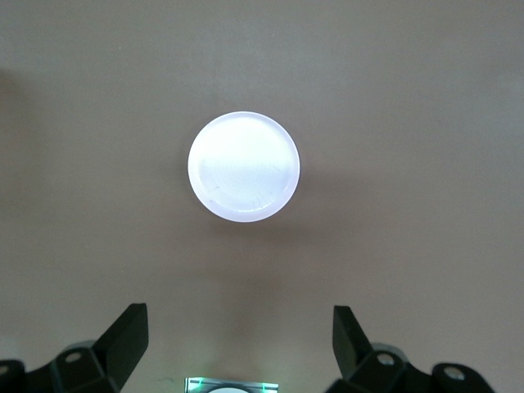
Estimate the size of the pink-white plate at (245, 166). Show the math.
True size ≈ 18.7 cm
Opposite edges: (187, 167), (300, 167)
Apparent size = 300 - 187 = 113 px
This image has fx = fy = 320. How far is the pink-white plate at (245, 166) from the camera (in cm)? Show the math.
Depth = focal length * true size / apparent size = 320 * 18.7 / 113 = 53.0 cm
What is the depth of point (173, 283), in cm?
60.0
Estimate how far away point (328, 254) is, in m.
0.586
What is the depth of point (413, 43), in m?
0.495
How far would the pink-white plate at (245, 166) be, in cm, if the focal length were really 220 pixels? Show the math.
Depth = focal length * true size / apparent size = 220 * 18.7 / 113 = 36.4 cm
